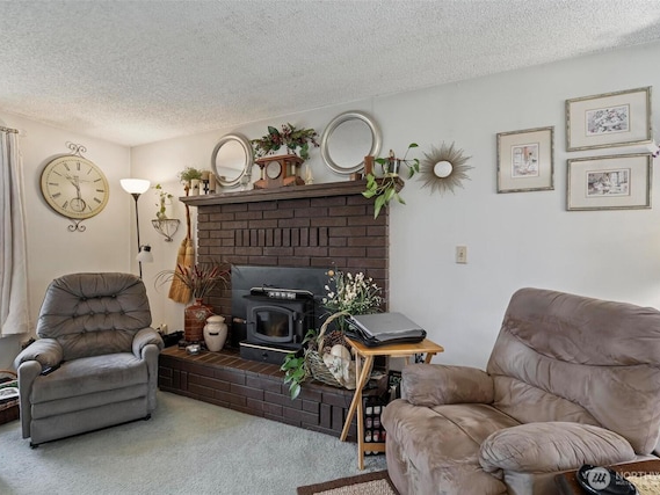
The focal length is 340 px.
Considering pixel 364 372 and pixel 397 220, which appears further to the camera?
pixel 397 220

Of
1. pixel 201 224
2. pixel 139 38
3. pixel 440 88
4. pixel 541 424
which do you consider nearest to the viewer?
pixel 541 424

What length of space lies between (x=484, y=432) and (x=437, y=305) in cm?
112

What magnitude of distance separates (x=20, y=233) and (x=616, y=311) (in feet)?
13.2

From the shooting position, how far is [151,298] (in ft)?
12.0

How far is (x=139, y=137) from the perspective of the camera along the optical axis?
3496 millimetres

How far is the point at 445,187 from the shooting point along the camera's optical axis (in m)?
2.43

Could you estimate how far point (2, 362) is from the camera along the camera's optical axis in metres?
2.80

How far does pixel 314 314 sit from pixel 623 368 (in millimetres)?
1892

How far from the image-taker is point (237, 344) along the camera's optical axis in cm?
310

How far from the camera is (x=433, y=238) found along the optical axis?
2474mm

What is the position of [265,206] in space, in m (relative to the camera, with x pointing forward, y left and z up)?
(2.98, 0.58, 0.36)

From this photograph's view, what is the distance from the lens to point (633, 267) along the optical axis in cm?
200

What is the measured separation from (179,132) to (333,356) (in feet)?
8.94

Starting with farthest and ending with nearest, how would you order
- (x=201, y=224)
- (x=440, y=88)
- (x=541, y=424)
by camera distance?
(x=201, y=224), (x=440, y=88), (x=541, y=424)

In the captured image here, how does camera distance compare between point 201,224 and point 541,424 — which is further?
point 201,224

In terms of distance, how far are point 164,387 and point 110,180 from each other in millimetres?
2277

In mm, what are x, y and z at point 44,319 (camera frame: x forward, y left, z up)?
(2444, 2100, -529)

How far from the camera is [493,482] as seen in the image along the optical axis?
3.76 ft

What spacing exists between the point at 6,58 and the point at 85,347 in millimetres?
1958

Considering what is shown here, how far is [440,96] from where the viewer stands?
2459 millimetres

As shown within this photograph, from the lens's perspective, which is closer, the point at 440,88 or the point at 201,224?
the point at 440,88

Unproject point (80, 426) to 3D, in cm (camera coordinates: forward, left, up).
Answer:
(212, 159, -113)
